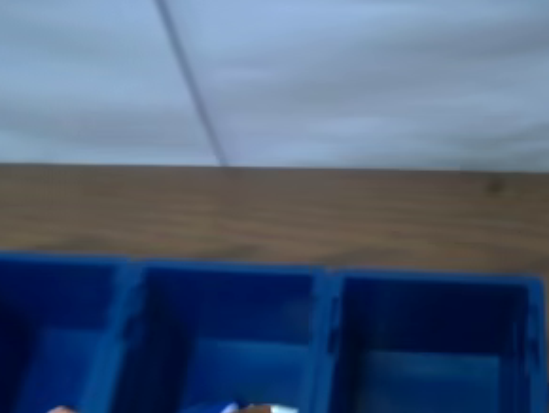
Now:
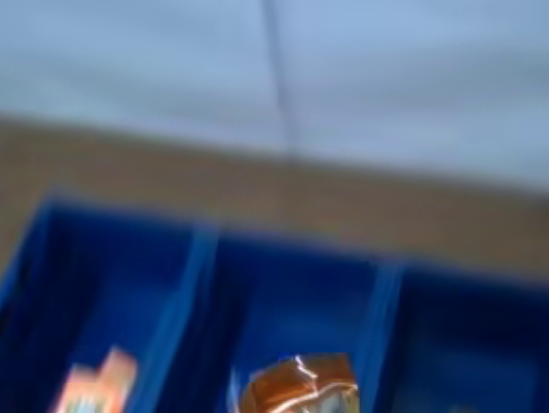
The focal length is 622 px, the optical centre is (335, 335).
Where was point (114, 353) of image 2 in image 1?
[53, 408]
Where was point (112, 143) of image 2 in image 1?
[30, 176]
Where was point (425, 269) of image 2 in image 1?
[366, 279]
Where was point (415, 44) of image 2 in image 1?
[326, 38]
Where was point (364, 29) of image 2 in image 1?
[269, 28]
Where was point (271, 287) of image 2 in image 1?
[210, 314]
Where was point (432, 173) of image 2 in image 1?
[369, 168]
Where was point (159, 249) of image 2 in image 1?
[84, 290]
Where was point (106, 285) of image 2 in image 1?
[38, 332]
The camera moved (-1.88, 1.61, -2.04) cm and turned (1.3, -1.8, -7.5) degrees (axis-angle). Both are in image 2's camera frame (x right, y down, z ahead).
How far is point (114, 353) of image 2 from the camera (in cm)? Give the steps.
Match in image 1: (53, 408)
Lens distortion: small
Corrected for the turn = (53, 408) rotated by (-1.3, 1.8, 7.5) degrees = (68, 385)
Parallax in x = 68 - 114 = -46 px
Pixels from centre = 68 - 335 = -267 px
Depth = (focal length × move right - pixels from centre × move ahead) / parallax = (622 × (-1.88) - (-267) × (-2.04)) / (-46) = (-1169.36 - 544.68) / (-46) = -1714.04 / (-46) = 37.3 cm
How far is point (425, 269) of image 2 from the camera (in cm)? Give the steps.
Match in image 1: (366, 279)
Lens distortion: small
Corrected for the turn = (366, 279) rotated by (-1.3, 1.8, 7.5) degrees = (392, 299)
Parallax in x = 392 - 425 = -33 px
Pixels from centre = 392 - 335 = 57 px
Depth = (focal length × move right - pixels from centre × move ahead) / parallax = (622 × (-1.88) - 57 × (-2.04)) / (-33) = (-1169.36 - (-116.28)) / (-33) = -1053.08 / (-33) = 31.9 cm
